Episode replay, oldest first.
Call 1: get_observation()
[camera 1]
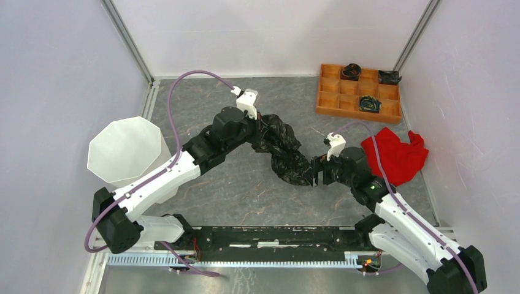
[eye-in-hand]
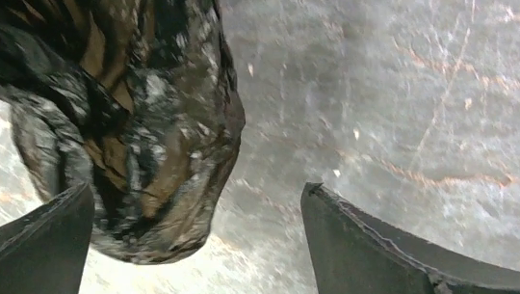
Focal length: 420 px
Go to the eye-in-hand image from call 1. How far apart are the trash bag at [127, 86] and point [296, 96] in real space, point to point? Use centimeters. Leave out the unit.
13.3
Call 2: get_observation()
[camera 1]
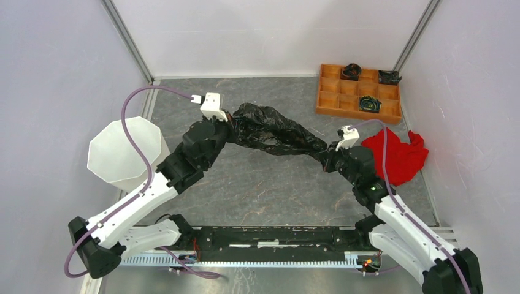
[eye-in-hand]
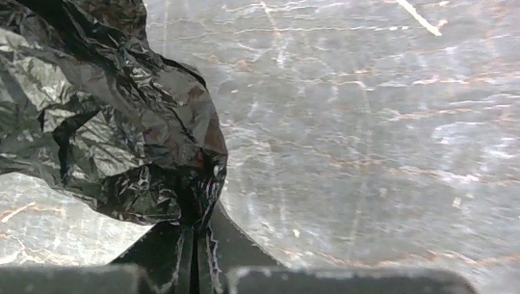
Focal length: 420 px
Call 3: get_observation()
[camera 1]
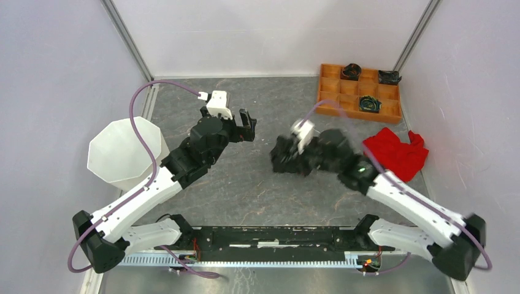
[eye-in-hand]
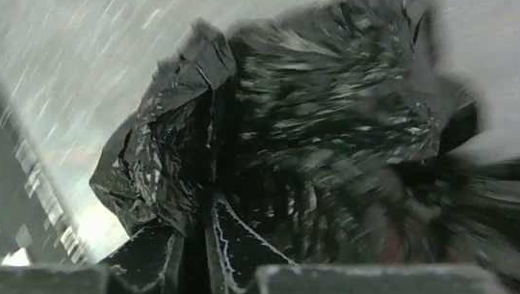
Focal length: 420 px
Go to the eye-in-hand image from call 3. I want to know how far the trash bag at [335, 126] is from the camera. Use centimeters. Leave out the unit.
17.7
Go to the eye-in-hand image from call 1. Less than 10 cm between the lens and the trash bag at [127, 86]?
No.
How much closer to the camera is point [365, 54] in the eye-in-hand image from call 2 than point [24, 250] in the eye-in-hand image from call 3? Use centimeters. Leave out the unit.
5.1
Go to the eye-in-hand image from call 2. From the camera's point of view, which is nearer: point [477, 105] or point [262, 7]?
point [477, 105]
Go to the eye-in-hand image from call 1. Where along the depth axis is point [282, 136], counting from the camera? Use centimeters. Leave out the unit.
24.8
